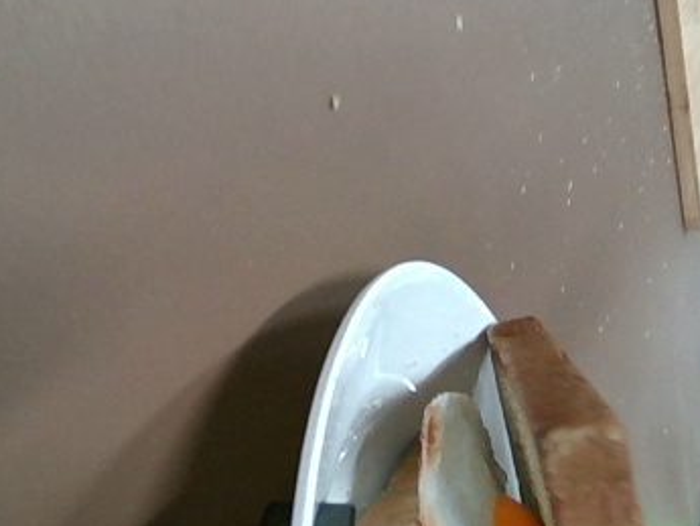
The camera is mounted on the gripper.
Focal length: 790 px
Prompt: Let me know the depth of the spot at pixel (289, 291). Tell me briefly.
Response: About 20.9 cm from the camera.

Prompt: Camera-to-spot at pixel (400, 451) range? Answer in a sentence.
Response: It's roughly 21.4 cm from the lens.

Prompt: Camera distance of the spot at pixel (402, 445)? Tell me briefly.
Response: Somewhere near 21.5 cm.

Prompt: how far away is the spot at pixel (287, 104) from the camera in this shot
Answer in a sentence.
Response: Its depth is about 21.1 cm.

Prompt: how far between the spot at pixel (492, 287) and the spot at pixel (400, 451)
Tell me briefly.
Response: About 12.5 cm.

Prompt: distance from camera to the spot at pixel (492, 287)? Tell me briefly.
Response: Close to 32.4 cm.

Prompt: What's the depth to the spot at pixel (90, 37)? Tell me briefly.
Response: 15.8 cm or so.

